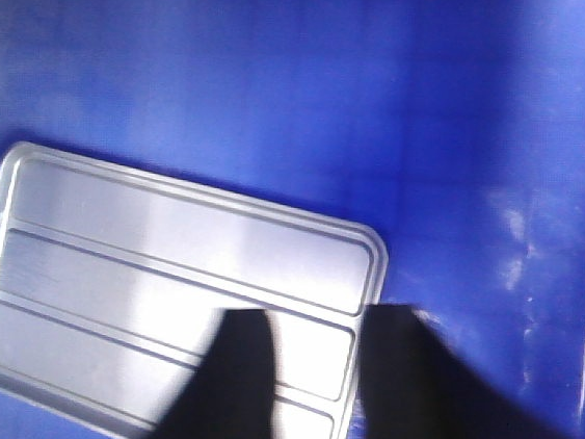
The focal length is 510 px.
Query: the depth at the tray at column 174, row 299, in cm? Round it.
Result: Close to 28 centimetres.
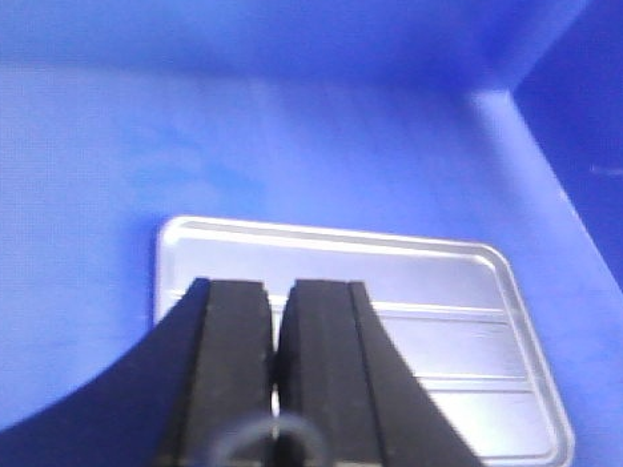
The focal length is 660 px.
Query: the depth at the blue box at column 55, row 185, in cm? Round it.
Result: Close to 36 centimetres.
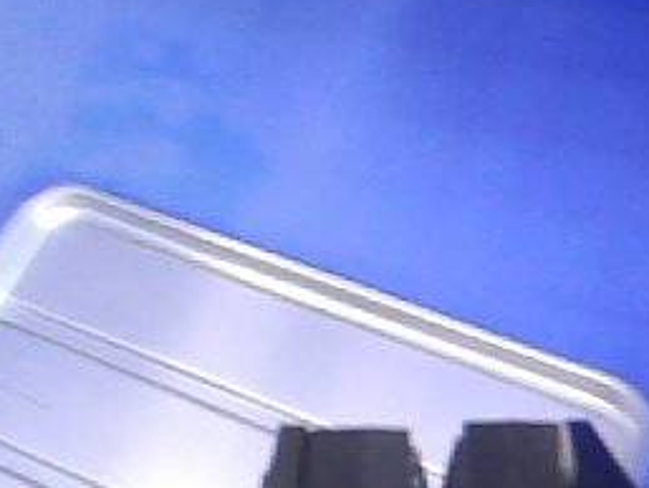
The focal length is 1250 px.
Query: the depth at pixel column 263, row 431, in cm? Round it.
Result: Close to 41 centimetres.
